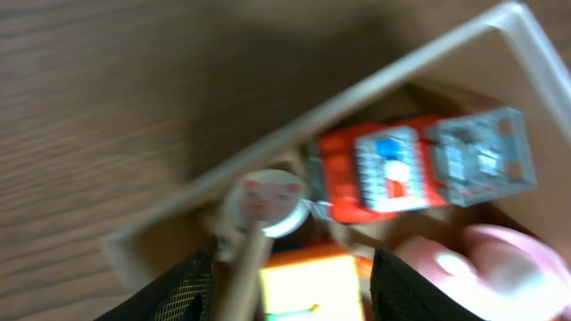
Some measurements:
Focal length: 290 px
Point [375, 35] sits 21.9 centimetres from the camera.
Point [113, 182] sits 20.2 centimetres from the camera.
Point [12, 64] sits 20.2 centimetres from the camera.
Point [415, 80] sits 20.2 centimetres from the camera.
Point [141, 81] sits 20.7 centimetres from the camera.
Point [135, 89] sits 20.6 centimetres from the camera.
